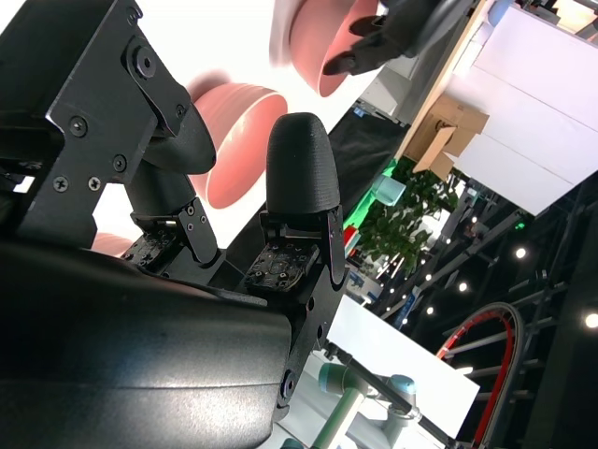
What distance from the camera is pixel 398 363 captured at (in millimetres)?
2064

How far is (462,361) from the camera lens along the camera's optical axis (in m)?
4.734

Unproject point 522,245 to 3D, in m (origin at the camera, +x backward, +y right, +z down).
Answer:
(-4.520, 2.732, 0.229)

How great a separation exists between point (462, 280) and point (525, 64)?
11.154 feet

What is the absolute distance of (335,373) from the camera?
1.315 m

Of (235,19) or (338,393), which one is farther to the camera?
(338,393)

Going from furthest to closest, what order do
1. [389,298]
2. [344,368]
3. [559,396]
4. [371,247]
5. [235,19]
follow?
1. [389,298]
2. [371,247]
3. [559,396]
4. [344,368]
5. [235,19]

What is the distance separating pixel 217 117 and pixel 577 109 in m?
2.233

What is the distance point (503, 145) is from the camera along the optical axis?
226.5 cm

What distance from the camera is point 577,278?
3.454 m

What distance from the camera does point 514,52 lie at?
185.1cm

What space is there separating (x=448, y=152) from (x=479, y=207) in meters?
2.650

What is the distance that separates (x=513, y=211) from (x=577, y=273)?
3.817 feet

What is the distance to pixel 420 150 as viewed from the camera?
2285 mm

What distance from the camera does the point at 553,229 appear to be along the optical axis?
4313 mm

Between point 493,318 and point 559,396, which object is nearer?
point 559,396

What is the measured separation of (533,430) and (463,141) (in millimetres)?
2644

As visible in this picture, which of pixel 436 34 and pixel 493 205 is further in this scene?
pixel 493 205

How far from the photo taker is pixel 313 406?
168.6cm

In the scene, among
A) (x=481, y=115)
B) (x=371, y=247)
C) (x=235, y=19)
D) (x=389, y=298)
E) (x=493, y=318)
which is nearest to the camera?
(x=235, y=19)

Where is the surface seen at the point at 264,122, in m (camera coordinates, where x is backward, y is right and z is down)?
(-0.386, -0.039, -0.110)

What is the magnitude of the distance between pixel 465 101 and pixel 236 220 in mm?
2070

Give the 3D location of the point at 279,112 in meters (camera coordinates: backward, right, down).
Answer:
(-0.376, -0.022, -0.116)
